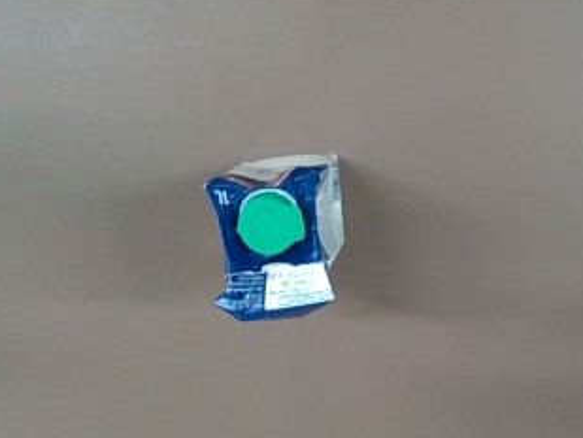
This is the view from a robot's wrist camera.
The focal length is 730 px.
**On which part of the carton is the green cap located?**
On its blue top.

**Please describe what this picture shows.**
The picture shows a blue and white carton with a green cap, seen from above on a plain brownish-grey surface.

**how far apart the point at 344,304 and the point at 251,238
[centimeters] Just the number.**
21.8

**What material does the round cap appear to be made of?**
The round cap appears to be made of plastic.

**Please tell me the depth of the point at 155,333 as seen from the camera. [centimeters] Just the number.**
59.7

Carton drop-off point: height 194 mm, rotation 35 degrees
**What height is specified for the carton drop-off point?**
The specified height is 194 mm.

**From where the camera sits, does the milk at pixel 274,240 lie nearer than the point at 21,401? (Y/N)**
Y

